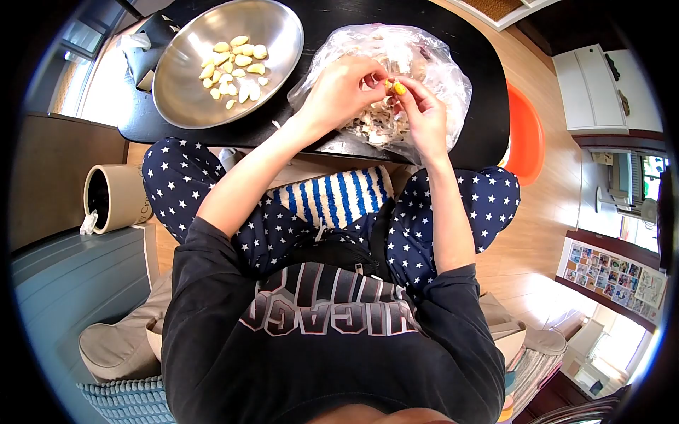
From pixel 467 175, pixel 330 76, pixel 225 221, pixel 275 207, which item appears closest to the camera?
pixel 330 76

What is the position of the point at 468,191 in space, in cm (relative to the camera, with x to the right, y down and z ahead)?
(22.3, -5.1, 33.5)

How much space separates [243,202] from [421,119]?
0.811 feet

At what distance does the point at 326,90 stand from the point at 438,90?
187mm

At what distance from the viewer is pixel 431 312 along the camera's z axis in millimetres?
289

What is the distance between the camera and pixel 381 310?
254 millimetres

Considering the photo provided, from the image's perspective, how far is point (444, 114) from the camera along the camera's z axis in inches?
9.38

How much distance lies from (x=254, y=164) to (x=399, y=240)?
294mm

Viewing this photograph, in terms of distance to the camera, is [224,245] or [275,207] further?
[275,207]

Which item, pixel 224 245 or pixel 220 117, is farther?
pixel 220 117

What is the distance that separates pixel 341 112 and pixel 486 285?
121.0cm

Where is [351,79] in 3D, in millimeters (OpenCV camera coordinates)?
(10, -150, 197)

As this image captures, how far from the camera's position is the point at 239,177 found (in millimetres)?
238

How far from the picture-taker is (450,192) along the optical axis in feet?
0.918

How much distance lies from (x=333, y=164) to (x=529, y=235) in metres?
1.206

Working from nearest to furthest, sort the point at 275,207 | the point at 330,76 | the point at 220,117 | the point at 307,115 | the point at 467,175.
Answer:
the point at 330,76, the point at 307,115, the point at 220,117, the point at 467,175, the point at 275,207

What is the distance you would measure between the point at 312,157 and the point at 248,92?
1.525ft

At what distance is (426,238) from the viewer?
384 millimetres

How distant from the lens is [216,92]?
0.285 metres

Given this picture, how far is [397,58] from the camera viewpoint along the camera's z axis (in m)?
0.266

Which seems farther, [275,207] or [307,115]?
[275,207]

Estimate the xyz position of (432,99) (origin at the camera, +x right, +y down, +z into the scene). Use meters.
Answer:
(0.115, -0.155, 0.230)

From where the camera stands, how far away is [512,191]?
29.6cm
